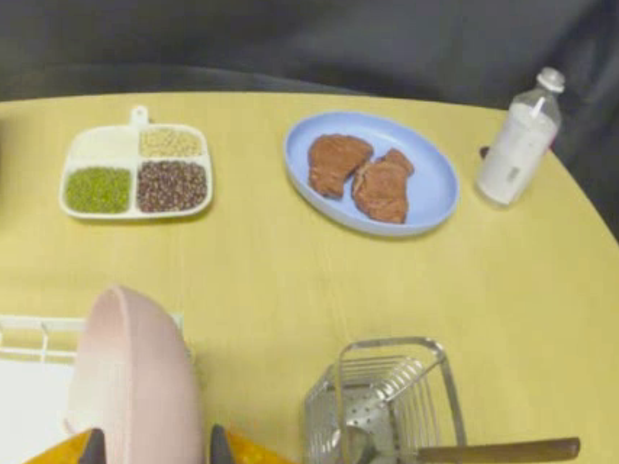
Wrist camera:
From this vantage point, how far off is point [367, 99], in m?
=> Roughly 0.713 meters.
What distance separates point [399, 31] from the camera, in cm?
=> Roughly 68.7 centimeters from the viewpoint.
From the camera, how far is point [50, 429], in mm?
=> It's roughly 275 millimeters from the lens.
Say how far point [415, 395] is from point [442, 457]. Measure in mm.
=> They're about 112 millimeters apart.
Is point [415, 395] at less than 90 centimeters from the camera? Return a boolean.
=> true
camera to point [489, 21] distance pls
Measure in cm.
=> It's 66.9 centimeters away.
